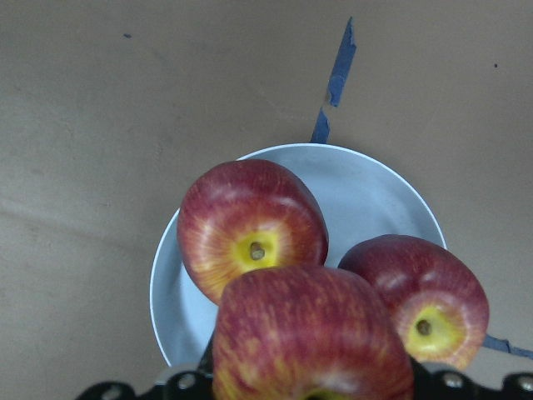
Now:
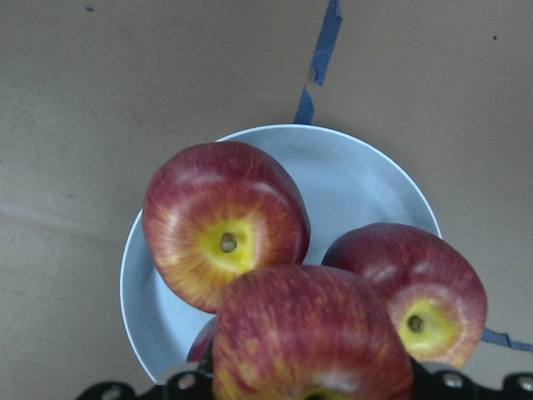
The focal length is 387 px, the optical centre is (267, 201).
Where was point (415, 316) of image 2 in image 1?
[424, 320]
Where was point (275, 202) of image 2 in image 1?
[299, 216]
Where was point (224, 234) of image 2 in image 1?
[252, 243]
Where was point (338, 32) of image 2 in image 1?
[353, 59]
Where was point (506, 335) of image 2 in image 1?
[506, 341]
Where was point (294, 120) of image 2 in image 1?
[311, 139]
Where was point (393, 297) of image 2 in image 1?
[404, 303]
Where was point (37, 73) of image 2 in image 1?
[77, 93]
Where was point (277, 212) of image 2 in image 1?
[301, 225]
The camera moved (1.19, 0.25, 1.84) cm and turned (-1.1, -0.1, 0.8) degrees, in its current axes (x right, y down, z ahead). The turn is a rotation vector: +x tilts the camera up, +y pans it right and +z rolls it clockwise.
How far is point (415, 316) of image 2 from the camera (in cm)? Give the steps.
Same point in image 1: (424, 320)
Lens distortion: small
With the camera's turn undone = (424, 320) rotated by (1.1, 0.1, -0.8) degrees = (425, 310)
Parallax in x = 425 - 415 = 10 px
Pixels from centre = 425 - 267 = 158 px
Depth = (focal length * move right - pixels from centre * move ahead) / parallax = (387 * 1.19 - 158 * 1.84) / 10 = (460.53 - 290.72) / 10 = 169.81 / 10 = 17.0 cm
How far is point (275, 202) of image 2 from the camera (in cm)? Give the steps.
Same point in image 1: (299, 216)
Lens distortion: small
With the camera's turn undone = (299, 216) rotated by (1.1, 0.1, -0.8) degrees = (300, 208)
Parallax in x = 300 - 275 = 25 px
Pixels from centre = 300 - 267 = 33 px
Depth = (focal length * move right - pixels from centre * move ahead) / parallax = (387 * 1.19 - 33 * 1.84) / 25 = (460.53 - 60.72) / 25 = 399.81 / 25 = 16.0 cm
